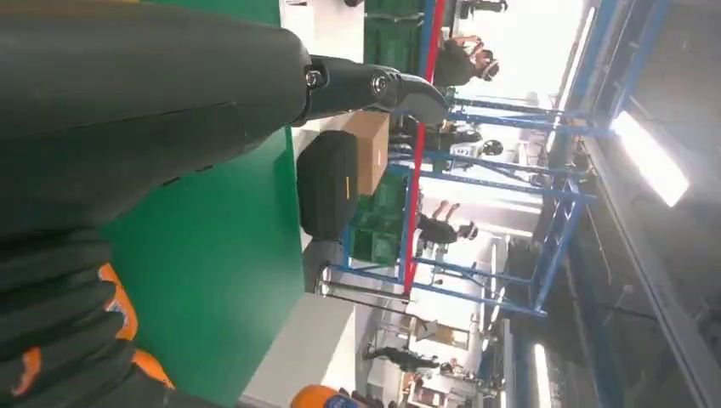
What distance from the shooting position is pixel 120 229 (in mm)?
431

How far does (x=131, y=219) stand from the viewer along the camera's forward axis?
445 millimetres

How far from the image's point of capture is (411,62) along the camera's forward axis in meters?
2.290

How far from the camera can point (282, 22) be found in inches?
28.01
